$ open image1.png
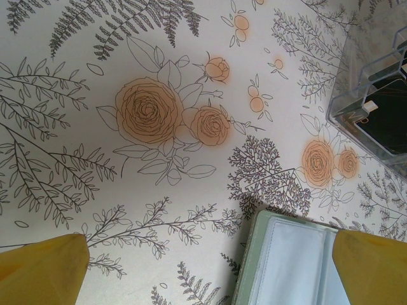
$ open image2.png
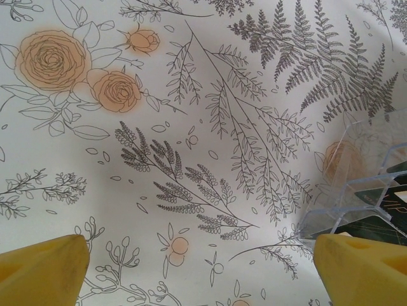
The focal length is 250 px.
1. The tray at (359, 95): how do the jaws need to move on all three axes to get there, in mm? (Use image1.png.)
To bring the fingertips to the tray at (359, 95), the gripper must move 133 mm right, 23 mm up and 147 mm forward.
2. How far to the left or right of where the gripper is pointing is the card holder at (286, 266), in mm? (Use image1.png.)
Measured sideways from the fingers, the position of the card holder at (286, 266) is 56 mm right.
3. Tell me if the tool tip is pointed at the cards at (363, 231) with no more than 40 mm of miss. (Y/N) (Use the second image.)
N
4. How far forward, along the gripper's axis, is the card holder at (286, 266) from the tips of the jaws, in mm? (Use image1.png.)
Looking down the gripper's axis, the fingertips are behind the card holder at (286, 266) by 53 mm.
